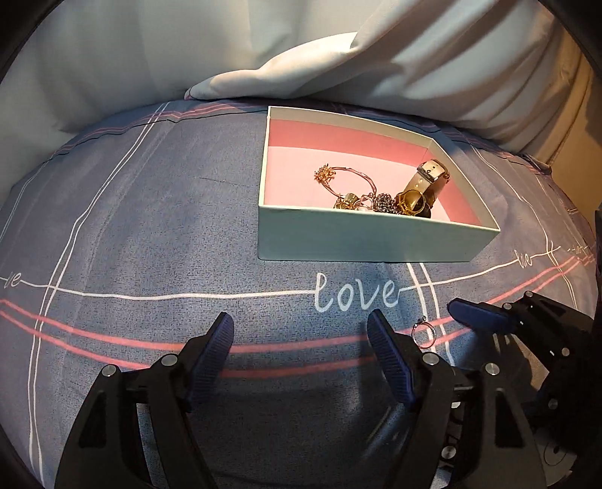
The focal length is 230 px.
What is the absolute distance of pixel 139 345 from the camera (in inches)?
4.07

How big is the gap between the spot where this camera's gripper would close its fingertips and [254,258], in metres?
0.047

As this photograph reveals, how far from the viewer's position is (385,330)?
94mm

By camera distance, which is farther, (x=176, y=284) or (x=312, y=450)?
(x=176, y=284)

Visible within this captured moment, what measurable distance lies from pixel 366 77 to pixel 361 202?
23.1 centimetres

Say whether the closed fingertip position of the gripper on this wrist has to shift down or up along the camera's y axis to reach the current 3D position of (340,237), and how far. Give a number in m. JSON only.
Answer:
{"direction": "up", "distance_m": 0.044}

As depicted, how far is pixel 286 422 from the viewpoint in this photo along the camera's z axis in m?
0.093

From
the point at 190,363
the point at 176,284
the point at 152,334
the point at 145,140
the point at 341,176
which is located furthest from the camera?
the point at 145,140

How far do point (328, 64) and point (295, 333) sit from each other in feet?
0.895

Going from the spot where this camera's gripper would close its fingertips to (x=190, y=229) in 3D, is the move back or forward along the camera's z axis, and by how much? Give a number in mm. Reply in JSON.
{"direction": "forward", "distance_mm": 27}

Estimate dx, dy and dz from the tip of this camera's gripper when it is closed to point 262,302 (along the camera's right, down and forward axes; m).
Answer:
(-0.022, -0.006, 0.002)

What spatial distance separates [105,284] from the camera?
0.401 ft

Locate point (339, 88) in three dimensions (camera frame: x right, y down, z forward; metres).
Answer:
(0.063, -0.267, 0.302)

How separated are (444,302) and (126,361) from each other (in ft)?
0.733

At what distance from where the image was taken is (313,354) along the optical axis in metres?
0.117

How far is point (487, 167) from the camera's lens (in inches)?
12.15

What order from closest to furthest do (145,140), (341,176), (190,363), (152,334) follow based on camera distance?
(190,363)
(152,334)
(341,176)
(145,140)

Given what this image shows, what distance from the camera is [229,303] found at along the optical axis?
0.421 feet

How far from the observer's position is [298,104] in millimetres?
318

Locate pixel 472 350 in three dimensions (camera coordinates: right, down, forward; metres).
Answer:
(0.132, 0.074, 0.129)

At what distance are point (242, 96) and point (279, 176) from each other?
21.3 centimetres

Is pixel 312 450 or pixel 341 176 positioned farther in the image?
pixel 341 176

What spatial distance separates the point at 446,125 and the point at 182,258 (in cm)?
55.3

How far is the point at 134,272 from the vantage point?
0.133 metres

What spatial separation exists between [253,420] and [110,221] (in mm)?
197

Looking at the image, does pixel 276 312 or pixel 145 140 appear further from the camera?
pixel 145 140

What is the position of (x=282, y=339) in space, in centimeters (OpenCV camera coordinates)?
(-1.0, 4.7, 12.0)
